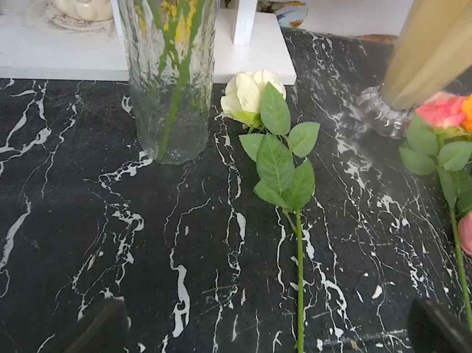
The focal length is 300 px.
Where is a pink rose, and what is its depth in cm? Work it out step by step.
Pixel: (441, 111)
Opposite edges: (416, 111), (461, 108)
Apparent size = √((461 - 416)² + (111 - 108)²) = 45 px
Actual size ≈ 6.0 cm
Depth = focal length · actual size / apparent size = 300 · 6.0 / 45 = 40.0 cm
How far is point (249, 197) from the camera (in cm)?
32.8
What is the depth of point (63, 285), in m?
0.243
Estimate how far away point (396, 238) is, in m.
0.339
